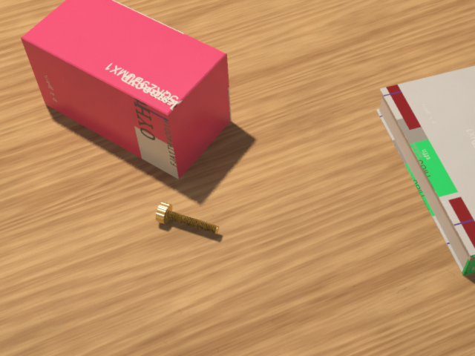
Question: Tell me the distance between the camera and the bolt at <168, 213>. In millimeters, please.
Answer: 502 mm

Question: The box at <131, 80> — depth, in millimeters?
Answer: 490 mm

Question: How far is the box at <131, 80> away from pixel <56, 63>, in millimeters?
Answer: 63 mm

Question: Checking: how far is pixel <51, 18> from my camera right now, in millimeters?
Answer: 528 mm

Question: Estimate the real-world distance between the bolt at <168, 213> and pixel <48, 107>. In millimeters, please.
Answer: 147 mm

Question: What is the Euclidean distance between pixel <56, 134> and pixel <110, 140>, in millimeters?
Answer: 42 mm

